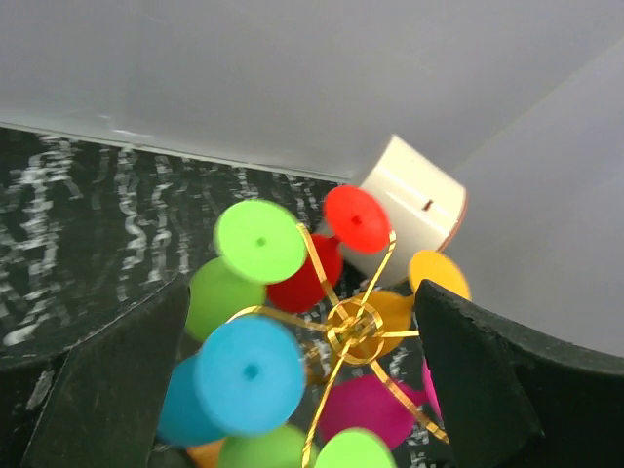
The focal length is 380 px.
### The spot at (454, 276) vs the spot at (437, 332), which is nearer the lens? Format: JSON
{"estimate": "spot at (437, 332)"}

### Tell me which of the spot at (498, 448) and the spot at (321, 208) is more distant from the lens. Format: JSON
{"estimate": "spot at (321, 208)"}

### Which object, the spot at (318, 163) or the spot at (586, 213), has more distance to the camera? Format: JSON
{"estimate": "spot at (318, 163)"}

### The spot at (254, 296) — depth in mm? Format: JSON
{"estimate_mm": 352}

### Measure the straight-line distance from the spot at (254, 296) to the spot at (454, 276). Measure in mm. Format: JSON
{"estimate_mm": 205}

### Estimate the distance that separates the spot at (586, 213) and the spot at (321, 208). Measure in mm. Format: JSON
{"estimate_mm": 517}

